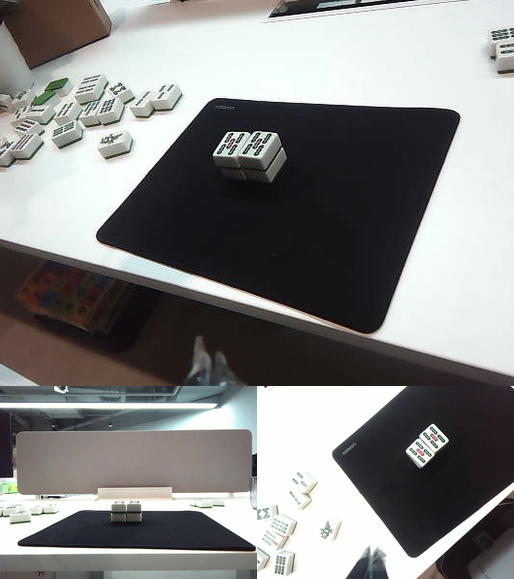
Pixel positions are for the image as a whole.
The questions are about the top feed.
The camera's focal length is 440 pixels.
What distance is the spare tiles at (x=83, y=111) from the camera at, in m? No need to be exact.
It's about 0.76 m away.
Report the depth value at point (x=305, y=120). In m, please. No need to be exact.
Point (x=305, y=120) sits about 0.58 m away.
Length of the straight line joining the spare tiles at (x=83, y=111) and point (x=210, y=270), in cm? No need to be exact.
Just about 45 cm.
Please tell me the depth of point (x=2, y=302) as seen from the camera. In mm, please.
I'd say 1719 mm.
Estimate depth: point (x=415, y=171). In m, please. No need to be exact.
It's roughly 0.45 m from the lens.
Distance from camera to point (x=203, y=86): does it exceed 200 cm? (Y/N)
N
